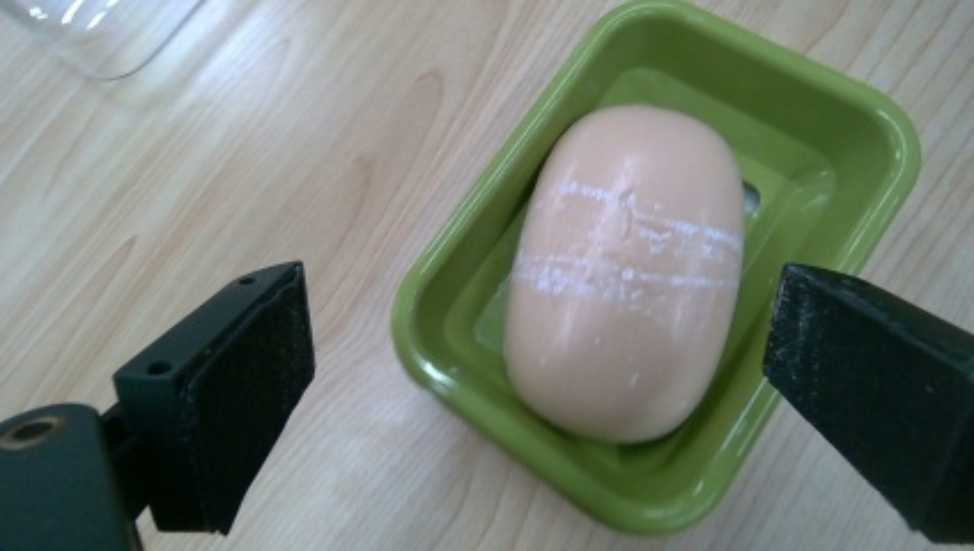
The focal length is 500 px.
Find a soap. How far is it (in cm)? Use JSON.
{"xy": [625, 269], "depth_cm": 12.2}
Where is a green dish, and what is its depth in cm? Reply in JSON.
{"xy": [885, 138], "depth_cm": 12.3}
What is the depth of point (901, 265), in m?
0.148
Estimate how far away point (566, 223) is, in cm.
12.7
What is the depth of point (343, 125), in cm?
18.8
